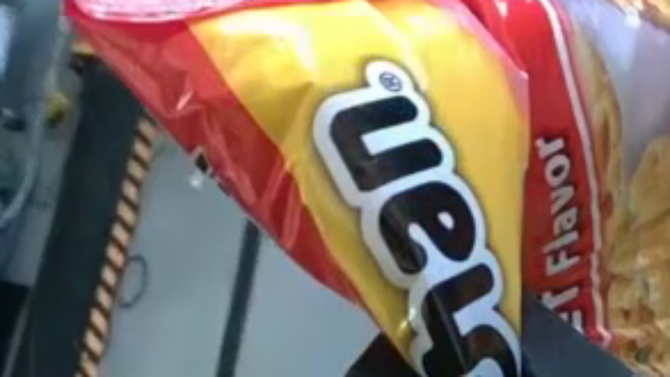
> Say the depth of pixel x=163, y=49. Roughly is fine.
about 3 inches
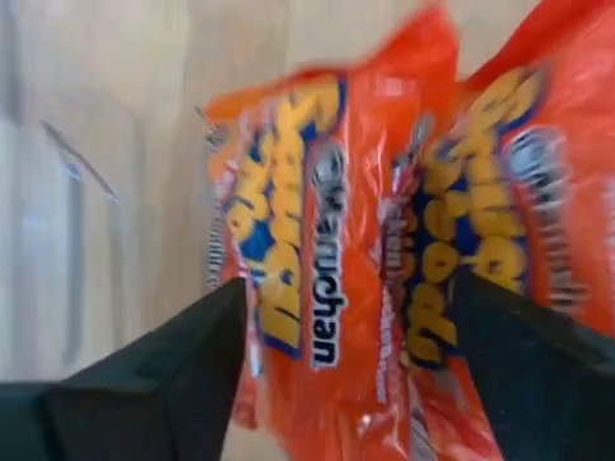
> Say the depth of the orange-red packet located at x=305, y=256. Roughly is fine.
about 4 inches
